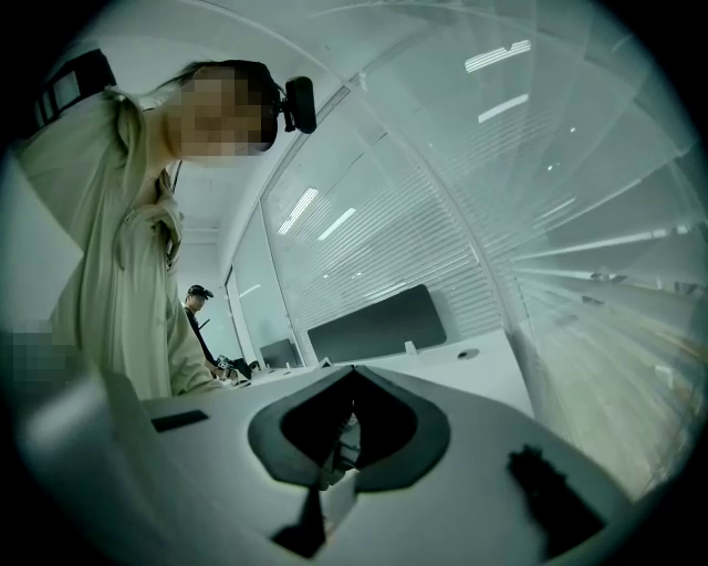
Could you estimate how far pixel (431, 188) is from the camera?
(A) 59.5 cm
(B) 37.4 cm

A

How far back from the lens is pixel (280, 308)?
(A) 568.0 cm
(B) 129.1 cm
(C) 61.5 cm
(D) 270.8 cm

B

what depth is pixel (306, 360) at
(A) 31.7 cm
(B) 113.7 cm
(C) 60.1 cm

B

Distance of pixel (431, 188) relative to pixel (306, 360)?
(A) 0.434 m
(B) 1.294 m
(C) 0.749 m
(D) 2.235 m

B

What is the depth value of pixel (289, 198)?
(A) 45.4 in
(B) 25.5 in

A

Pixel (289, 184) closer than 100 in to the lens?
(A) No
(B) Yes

B

